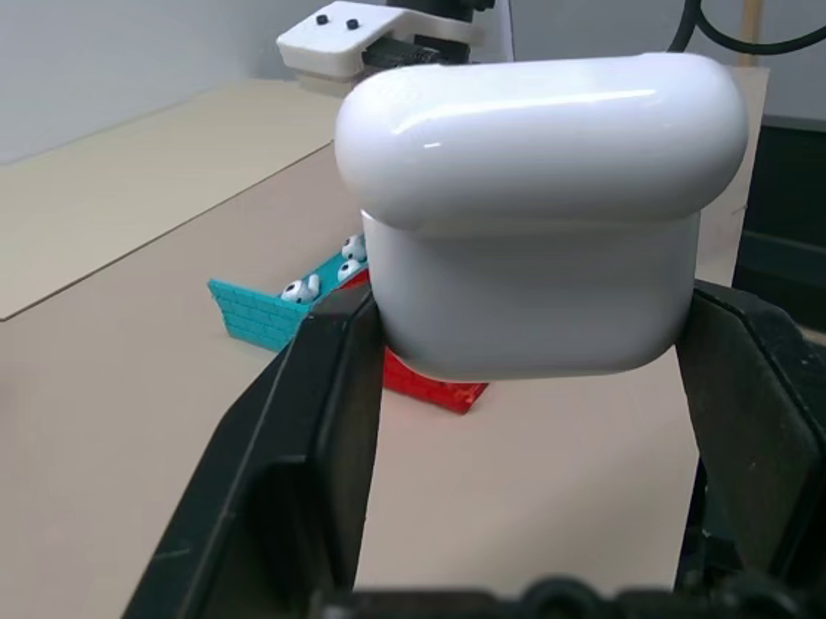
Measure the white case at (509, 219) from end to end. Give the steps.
Real size ~ 4.6 cm
Edge pixels: (363, 227), (700, 210)
Size in pixels = sqrt((700 - 363)**2 + (227 - 210)**2) = 337 px
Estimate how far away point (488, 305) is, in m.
0.085
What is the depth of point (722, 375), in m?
0.080
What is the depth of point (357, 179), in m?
0.071
